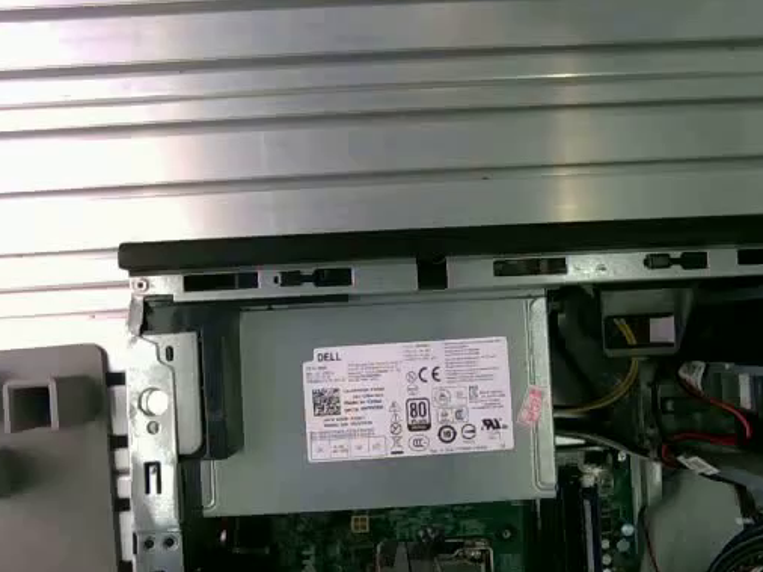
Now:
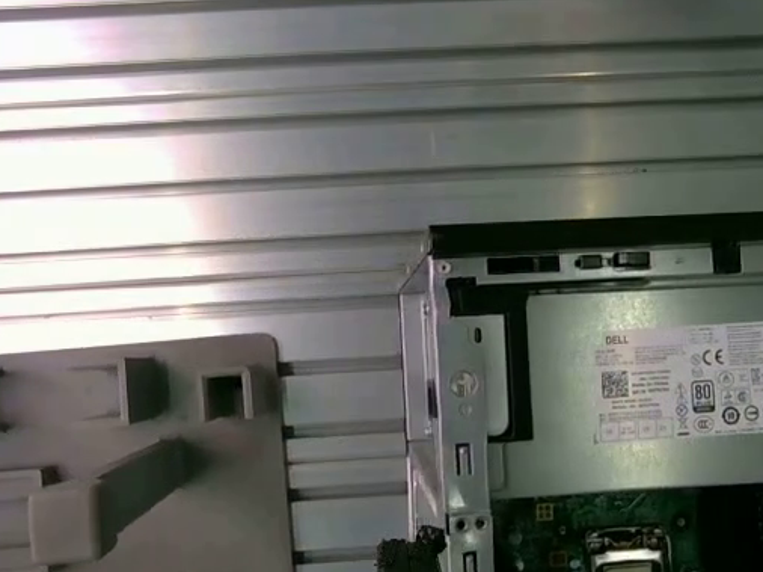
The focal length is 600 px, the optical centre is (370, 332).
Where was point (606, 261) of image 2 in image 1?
[307, 278]
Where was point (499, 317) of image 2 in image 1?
[193, 335]
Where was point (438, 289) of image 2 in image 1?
[134, 306]
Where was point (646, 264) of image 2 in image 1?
[347, 281]
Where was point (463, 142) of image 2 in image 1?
[294, 151]
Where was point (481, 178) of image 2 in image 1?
[312, 187]
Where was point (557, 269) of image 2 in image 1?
[255, 286]
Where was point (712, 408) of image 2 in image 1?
[428, 426]
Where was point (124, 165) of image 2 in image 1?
out of view
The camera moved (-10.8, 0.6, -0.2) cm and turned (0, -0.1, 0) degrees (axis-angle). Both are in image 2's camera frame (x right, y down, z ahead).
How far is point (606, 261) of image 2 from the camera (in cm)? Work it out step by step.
Same point in image 1: (307, 278)
Lens distortion: small
With the camera's turn undone = (307, 278) rotated by (0, 0.1, 0) degrees = (308, 278)
Disparity in x = 308 − 606 = -298 px
Pixels from centre = 308 − 370 = -62 px
Depth = (focal length × move right − pixels from centre × move ahead) / disparity = (600 × (-10.8) − (-62) × (-0.2)) / (-298) = (-6480 − 12.4) / (-298) = -6492.4 / (-298) = 21.8 cm
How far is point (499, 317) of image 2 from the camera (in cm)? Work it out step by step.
Same point in image 1: (193, 335)
Lens distortion: small
With the camera's turn undone = (193, 335) rotated by (0, 0.1, 0) degrees = (194, 335)
Disparity in x = 194 − 499 = -305 px
Pixels from centre = 194 − 370 = -176 px
Depth = (focal length × move right − pixels from centre × move ahead) / disparity = (600 × (-10.8) − (-176) × (-0.2)) / (-305) = (-6480 − 35.2) / (-305) = -6515.2 / (-305) = 21.4 cm
